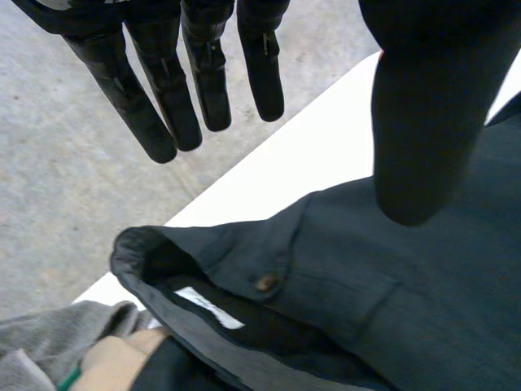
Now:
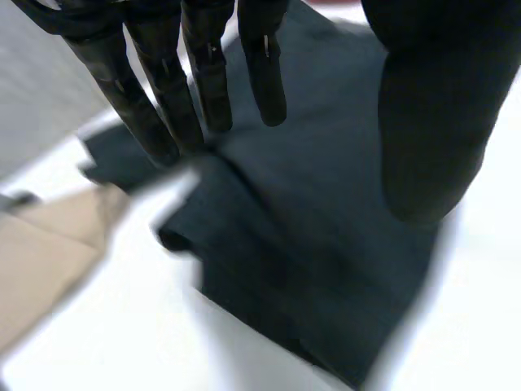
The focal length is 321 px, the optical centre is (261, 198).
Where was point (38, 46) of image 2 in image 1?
[130, 146]
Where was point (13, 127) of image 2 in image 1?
[102, 224]
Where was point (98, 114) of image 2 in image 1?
[179, 204]
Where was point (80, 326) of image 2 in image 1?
out of view
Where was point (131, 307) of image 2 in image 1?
out of view
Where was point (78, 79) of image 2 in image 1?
[163, 172]
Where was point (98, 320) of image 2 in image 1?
out of view
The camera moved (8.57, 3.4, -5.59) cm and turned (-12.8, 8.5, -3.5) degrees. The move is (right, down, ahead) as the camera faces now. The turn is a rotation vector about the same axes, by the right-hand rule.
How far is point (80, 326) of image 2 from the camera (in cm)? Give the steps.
In image 1: out of view, so can't triangulate
Depth by eye ≈ 33.1 cm
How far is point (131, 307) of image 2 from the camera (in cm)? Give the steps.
In image 1: out of view, so can't triangulate
Depth by eye ≈ 33.3 cm
